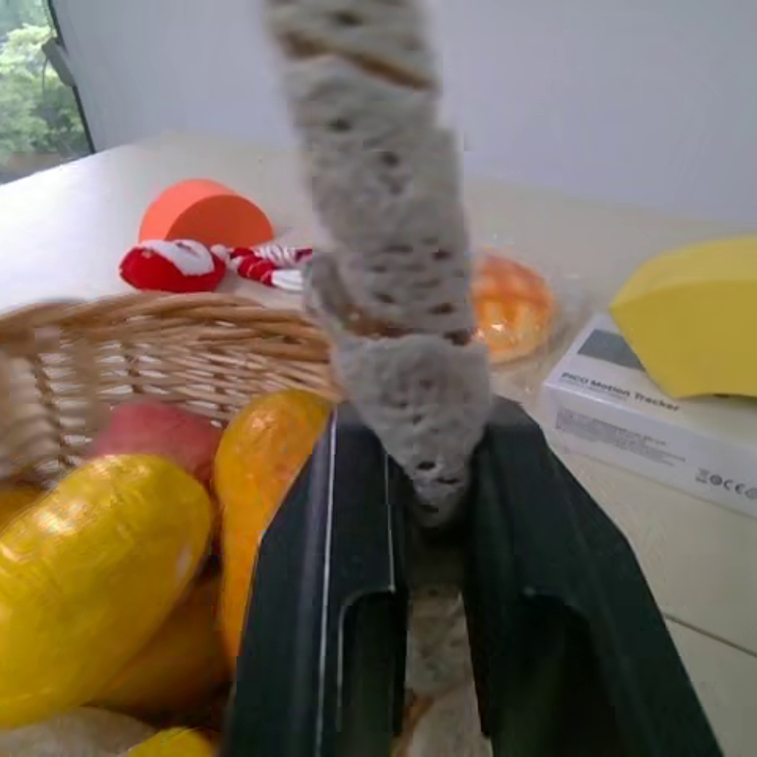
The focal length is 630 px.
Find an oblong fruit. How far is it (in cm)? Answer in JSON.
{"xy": [81, 579], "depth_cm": 14.6}
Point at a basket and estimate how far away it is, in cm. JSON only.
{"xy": [3, 398], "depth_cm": 20.8}
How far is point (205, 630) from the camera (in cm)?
17.3
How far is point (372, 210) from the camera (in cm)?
6.0
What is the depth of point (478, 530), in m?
0.065
